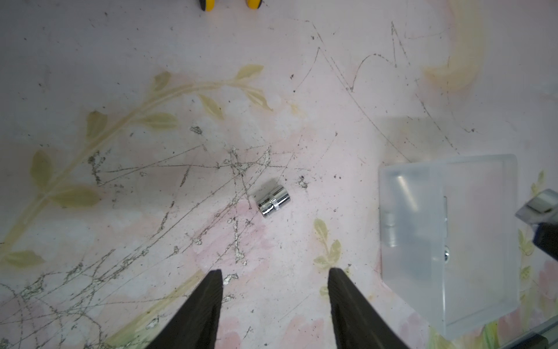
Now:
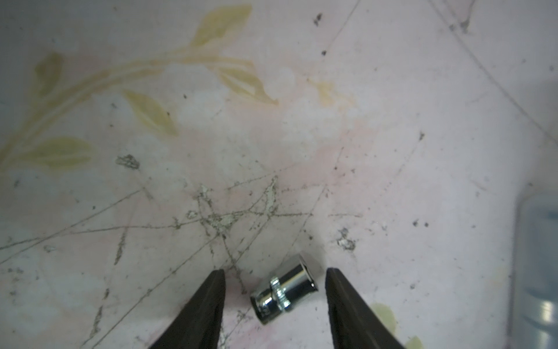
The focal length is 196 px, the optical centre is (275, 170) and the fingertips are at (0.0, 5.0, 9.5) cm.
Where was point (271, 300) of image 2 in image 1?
[268, 203]
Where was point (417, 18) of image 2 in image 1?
[333, 83]
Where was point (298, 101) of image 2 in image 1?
[282, 110]
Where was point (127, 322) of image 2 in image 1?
[182, 223]
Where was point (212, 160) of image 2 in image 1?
[239, 134]
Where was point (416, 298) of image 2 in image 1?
[337, 217]
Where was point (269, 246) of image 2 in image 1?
[265, 182]
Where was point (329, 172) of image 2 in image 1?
[295, 146]
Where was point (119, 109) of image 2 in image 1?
[195, 103]
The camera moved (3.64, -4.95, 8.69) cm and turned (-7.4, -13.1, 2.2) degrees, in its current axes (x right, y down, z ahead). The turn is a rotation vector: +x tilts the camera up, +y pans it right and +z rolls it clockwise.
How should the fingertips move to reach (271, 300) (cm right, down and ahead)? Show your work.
In image 1: (268, 203)
Lens distortion: small
Without the rotation = (268, 203) rotated by (7.4, 13.1, -2.2) degrees = (314, 177)
Shift in y = 177 - 300 = -123 px
Pixels from centre = 177 - 170 = 7 px
Depth = (focal length × move down - pixels from centre × move ahead) / shift = (196 × (-4.95) - 7 × 8.69) / (-123) = (-970.2 - 60.83) / (-123) = -1031.03 / (-123) = 8.4 cm
Right of the camera ≈ -0.2 cm
Down from the camera ≈ 5.2 cm
Offset = (right, down, depth) - fingertips = (-0.2, 5.2, 8.4) - (0.0, 5.0, 9.5) = (-0.2, 0.2, -1.1) cm
Would closing now pinch that exact spot? yes
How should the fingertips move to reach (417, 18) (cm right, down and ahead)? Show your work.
In image 1: (333, 83)
Lens distortion: small
Without the rotation = (333, 83) rotated by (7.4, 13.1, -2.2) degrees = (388, 36)
Shift in x = 388 - 417 = -29 px
Pixels from centre = 388 - 275 = 113 px
Depth = (focal length × move right - pixels from centre × move ahead) / shift = (196 × 3.64 - 113 × 8.69) / (-29) = (713.44 - 981.97) / (-29) = -268.53 / (-29) = 9.3 cm
Right of the camera ≈ 6.8 cm
Down from the camera ≈ -6.8 cm
Offset = (right, down, depth) - fingertips = (6.8, -6.8, 9.3) - (0.0, 5.0, 9.5) = (6.8, -11.8, -0.2) cm
Would closing now pinch that exact spot? no
